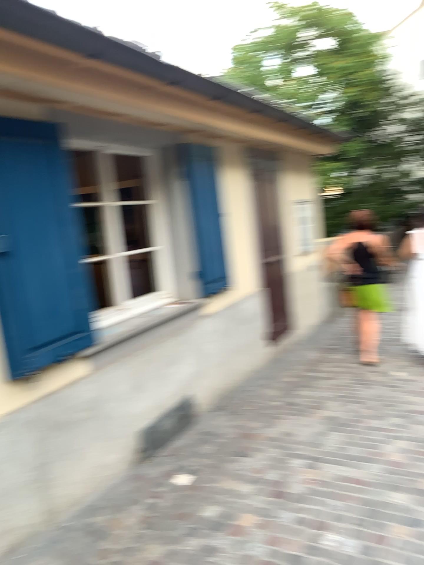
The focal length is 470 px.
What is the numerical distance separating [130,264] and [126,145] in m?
0.89

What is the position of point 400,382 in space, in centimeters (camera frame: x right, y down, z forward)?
(176, 95, 443)

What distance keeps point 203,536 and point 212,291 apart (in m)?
2.17

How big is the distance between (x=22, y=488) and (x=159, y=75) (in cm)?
234

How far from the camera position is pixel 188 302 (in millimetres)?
3887

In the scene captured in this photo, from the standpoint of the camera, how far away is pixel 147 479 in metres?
2.91

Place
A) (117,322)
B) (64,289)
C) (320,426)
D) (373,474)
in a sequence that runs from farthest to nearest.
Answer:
(320,426) > (117,322) > (373,474) > (64,289)

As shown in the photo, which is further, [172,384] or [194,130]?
[194,130]

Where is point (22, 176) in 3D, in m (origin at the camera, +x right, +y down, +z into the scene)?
(-0.95, -0.52, 2.35)

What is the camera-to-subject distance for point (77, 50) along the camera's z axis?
2154 millimetres

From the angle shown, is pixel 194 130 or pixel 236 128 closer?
pixel 194 130

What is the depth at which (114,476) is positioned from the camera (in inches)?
114

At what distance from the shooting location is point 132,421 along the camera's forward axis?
10.2ft

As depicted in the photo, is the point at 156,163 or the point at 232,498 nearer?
the point at 232,498

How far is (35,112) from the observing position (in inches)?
97.5

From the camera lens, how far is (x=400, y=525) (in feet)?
7.59

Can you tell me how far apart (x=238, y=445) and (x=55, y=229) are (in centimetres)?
192

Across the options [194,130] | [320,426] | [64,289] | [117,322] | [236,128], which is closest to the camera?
[64,289]

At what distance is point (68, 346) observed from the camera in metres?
2.59

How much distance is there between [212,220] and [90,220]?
4.03 feet

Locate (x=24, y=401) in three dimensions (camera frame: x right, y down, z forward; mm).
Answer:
(-936, 600, 2340)

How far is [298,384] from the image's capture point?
4555 millimetres

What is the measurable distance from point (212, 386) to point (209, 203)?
5.32ft
